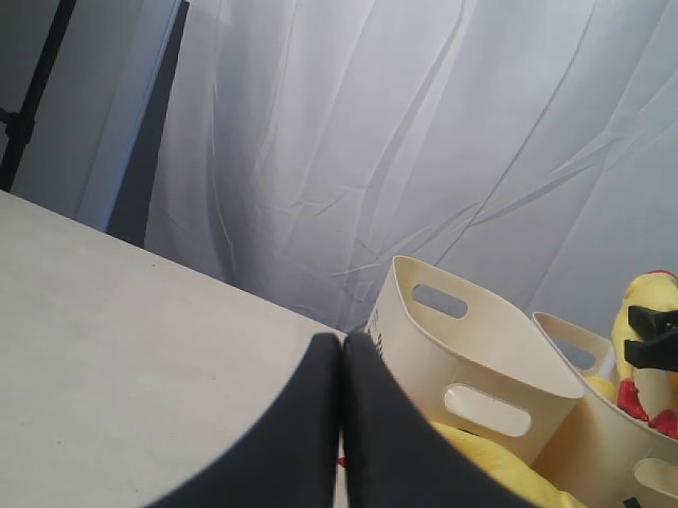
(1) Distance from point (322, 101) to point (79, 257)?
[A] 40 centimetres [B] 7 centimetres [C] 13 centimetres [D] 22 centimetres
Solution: A
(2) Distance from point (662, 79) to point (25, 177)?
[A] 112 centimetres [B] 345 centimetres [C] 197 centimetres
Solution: A
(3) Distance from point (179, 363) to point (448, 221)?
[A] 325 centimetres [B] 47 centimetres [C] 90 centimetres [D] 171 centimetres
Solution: B
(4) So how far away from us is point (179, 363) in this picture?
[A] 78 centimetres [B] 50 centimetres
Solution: B
